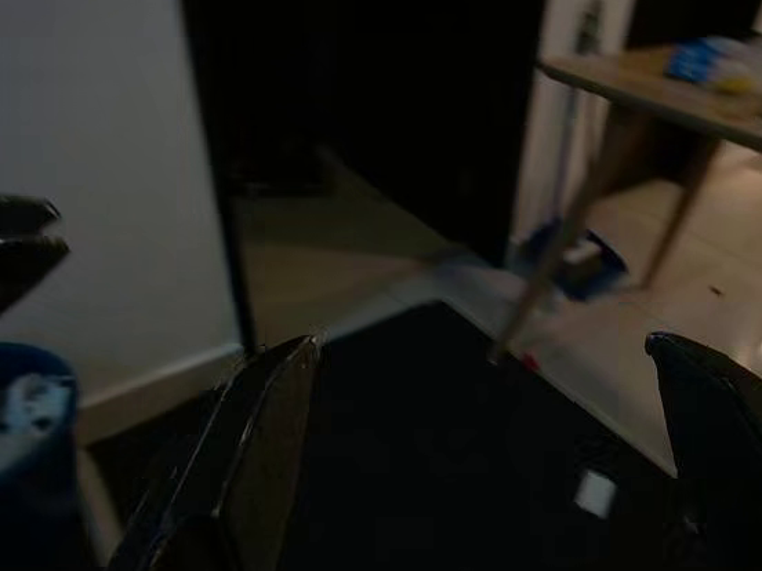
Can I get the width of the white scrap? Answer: 65 millimeters
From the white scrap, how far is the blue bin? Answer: 928 millimeters
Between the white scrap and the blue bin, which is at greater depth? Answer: the white scrap
